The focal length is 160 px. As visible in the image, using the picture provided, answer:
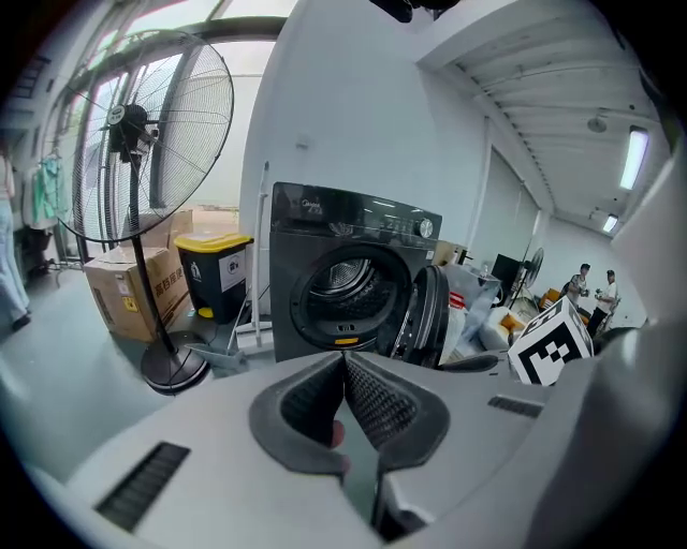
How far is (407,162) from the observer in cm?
119.8

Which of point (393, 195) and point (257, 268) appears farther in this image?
point (393, 195)

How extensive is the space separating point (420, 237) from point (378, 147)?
102.1 centimetres

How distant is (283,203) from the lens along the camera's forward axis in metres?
0.409

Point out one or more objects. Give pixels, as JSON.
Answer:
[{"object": "machine", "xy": [345, 280]}]

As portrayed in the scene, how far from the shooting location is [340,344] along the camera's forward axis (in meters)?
0.685

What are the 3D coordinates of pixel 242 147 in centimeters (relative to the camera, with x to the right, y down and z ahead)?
(-84.7, -104.5, 103.9)

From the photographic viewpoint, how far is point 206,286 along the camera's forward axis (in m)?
0.852

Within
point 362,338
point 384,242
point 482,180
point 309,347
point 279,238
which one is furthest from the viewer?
point 482,180

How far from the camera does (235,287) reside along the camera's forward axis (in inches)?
39.59

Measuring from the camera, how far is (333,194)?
1.404 ft

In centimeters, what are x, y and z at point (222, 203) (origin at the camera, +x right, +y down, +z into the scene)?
(-105.1, -59.7, 117.3)

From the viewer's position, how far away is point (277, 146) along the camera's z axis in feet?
2.999

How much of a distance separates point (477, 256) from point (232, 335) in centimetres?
306.4

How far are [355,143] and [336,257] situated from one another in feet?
3.554

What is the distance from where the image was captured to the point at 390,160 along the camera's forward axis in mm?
1158

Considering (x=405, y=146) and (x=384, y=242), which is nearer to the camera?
(x=384, y=242)

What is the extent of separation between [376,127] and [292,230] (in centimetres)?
124.9
